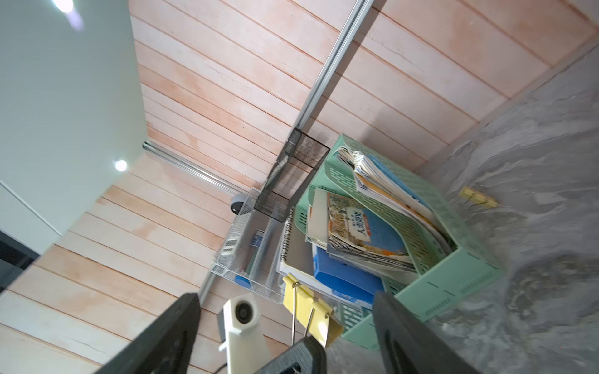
If every pixel's y were replaced by height minus y, which side would the file organizer located at (452, 275) land on, left or right?
(A) right
(B) left
Answer: A
To get the file organizer located at (452, 275) out of the picture by the longest sideways route, do I slide it right or left?
(A) right
(B) left
Answer: B
